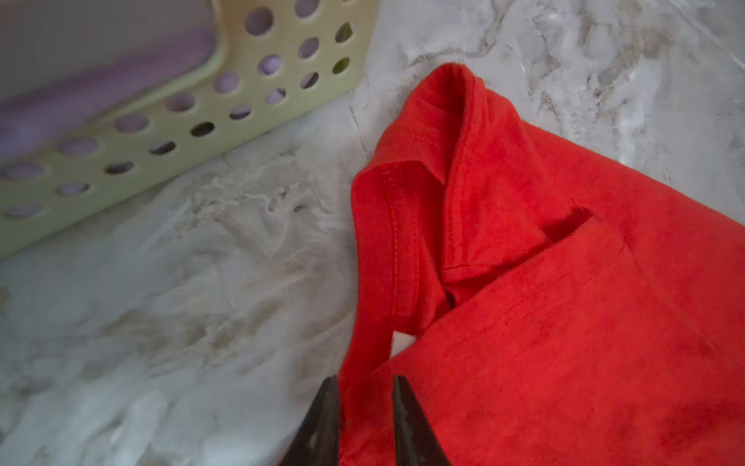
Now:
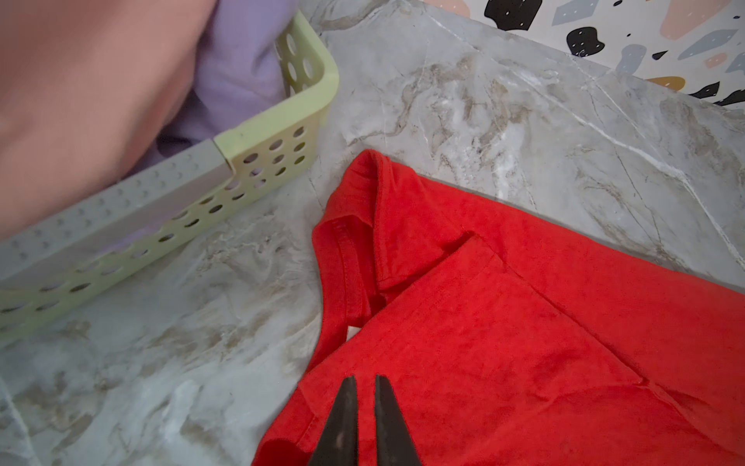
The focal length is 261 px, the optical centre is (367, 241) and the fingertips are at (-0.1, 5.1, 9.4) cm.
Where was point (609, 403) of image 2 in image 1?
out of view
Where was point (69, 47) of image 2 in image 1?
out of view
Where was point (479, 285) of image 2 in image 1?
[599, 290]
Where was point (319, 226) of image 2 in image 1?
[364, 174]
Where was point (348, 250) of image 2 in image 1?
[403, 216]
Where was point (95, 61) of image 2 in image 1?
out of view
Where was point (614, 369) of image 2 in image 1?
out of view
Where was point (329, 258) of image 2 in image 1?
[372, 224]
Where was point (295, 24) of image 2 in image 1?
out of view
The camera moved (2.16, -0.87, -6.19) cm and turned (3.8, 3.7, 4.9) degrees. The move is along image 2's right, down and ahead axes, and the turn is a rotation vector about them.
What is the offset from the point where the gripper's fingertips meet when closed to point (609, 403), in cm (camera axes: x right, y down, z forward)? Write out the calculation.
Match in image 1: out of view, so can't triangulate
Depth by eye ≈ 19.9 cm
Right of the camera ≈ 18.5 cm
Down from the camera ≈ 11.5 cm
From the fingertips = (right, down, depth) - fingertips = (18.5, 11.5, 19.9) - (-0.1, 5.1, 9.4) = (18.6, 6.4, 10.5) cm
Between the fingers? no
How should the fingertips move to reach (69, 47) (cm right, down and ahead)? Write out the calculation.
Match in image 1: out of view, so can't triangulate
Depth by eye ≈ 8.4 cm
Right of the camera ≈ -9.6 cm
Down from the camera ≈ -5.8 cm
From the fingertips = (right, down, depth) - fingertips = (-9.6, -5.8, 8.4) - (-0.1, 5.1, 9.4) = (-9.5, -10.9, -1.0) cm
Between the fingers? no
